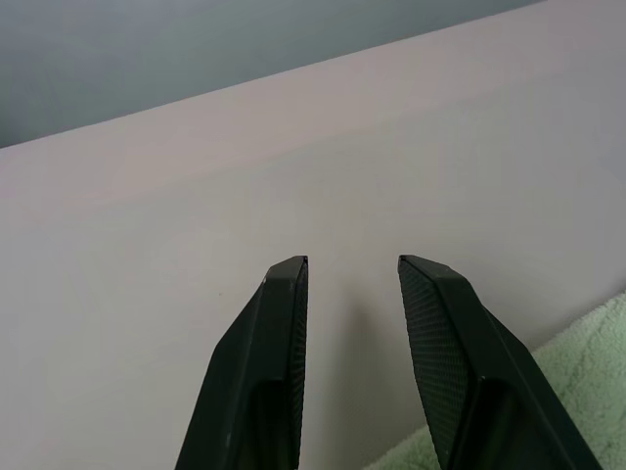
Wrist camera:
Relative to the camera, the spot at (x=590, y=320) sits at a depth of 114 millimeters.
The spot at (x=465, y=295) has a depth from the camera of 72 millimeters.
The spot at (x=239, y=60) sits 470 millimeters from the camera.
The spot at (x=590, y=320) lies at a distance from the spot at (x=165, y=52) of about 488 millimeters.
In this image, the depth of the spot at (x=450, y=446) is roughly 67 millimeters.
Comparing the spot at (x=252, y=329) and the spot at (x=165, y=52), the smaller distance from the camera belongs to the spot at (x=252, y=329).
The spot at (x=438, y=429) has a depth from the camera of 73 millimeters.
